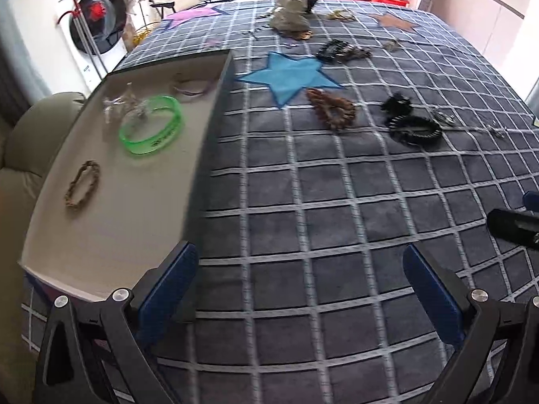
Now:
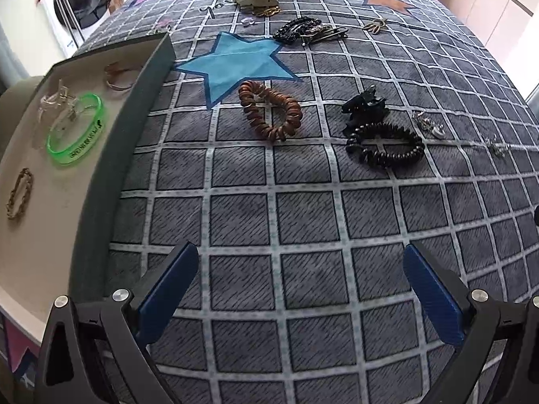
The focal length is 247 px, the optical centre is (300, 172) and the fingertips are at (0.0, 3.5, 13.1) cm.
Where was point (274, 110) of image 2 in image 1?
[331, 109]
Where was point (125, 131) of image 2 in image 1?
[214, 124]
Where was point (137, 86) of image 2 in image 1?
[220, 89]
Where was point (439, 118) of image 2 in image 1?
[449, 112]
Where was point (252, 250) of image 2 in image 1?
[336, 203]
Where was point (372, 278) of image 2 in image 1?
[422, 217]
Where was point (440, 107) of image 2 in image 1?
[449, 104]
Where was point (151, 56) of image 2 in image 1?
[224, 67]
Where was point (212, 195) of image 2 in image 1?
[298, 167]
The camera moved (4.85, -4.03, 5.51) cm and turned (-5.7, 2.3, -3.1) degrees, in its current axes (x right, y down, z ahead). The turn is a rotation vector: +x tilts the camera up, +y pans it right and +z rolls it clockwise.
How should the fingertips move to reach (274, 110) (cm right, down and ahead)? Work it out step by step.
Match in image 1: (331, 109)
Lens distortion: small
Corrected for the turn = (331, 109) rotated by (5.7, -2.3, 3.1) degrees = (326, 84)
Shift in x = 326 - 274 = 52 px
Pixels from centre = 326 - 300 = 26 px
Depth = (focal length * move right - pixels from centre * move ahead) / shift = (247 * 4.85 - 26 * 5.51) / 52 = (1197.95 - 143.26) / 52 = 1054.69 / 52 = 20.3 cm
Right of the camera ~ -2.2 cm
Down from the camera ~ -5.3 cm
Offset = (right, down, depth) - fingertips = (-2.2, -5.3, 20.3) - (0.0, 3.5, 13.1) = (-2.2, -8.8, 7.2) cm
Between the fingers? no
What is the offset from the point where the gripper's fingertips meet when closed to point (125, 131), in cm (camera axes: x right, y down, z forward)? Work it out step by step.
Match in image 1: (214, 124)
Lens distortion: too large to triangulate
Estimated depth ~ 15.0 cm
Right of the camera ~ -13.1 cm
Down from the camera ~ -3.0 cm
Offset = (right, down, depth) - fingertips = (-13.1, -3.0, 15.0) - (0.0, 3.5, 13.1) = (-13.1, -6.5, 1.9) cm
Between the fingers? no
